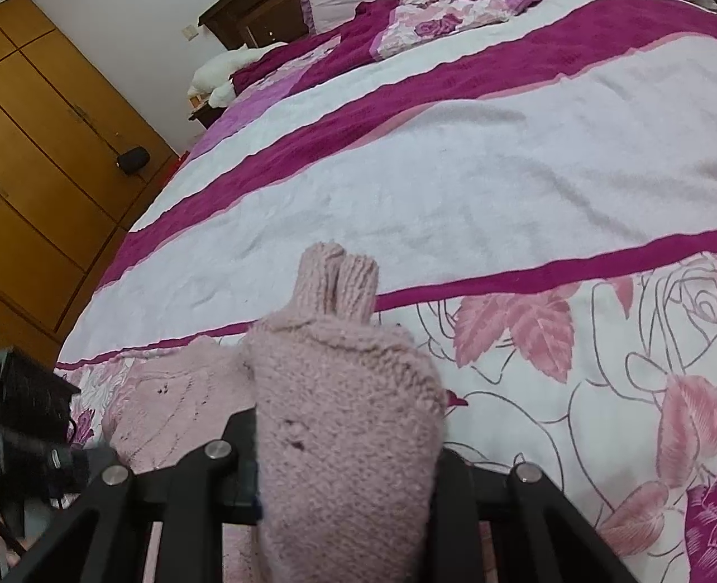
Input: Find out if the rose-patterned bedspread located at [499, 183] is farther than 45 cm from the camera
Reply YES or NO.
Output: NO
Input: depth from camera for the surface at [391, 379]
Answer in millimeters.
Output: 78 mm
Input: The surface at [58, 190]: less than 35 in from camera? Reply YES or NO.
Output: NO
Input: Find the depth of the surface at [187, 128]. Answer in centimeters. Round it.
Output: 201 cm
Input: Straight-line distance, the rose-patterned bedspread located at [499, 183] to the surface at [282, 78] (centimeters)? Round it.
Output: 111 cm
